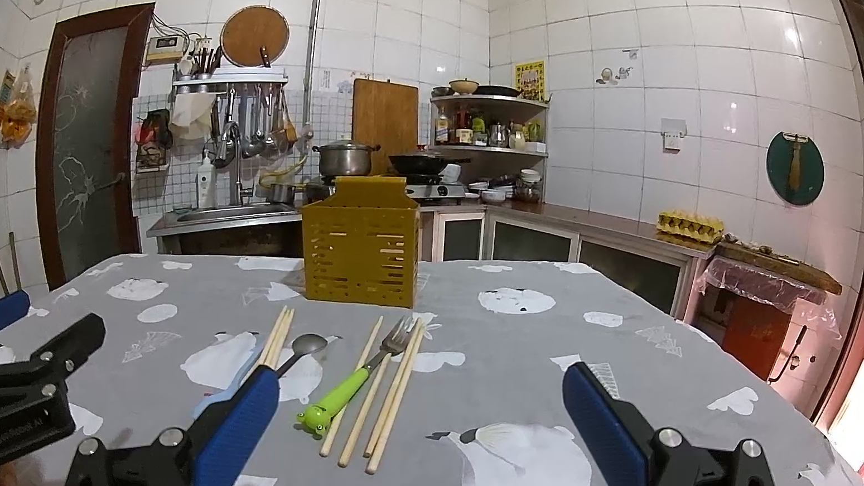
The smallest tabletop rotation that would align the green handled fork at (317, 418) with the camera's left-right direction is 72°.
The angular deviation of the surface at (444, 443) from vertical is 90°.
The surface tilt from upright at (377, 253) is 0°.
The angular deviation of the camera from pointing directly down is 77°.
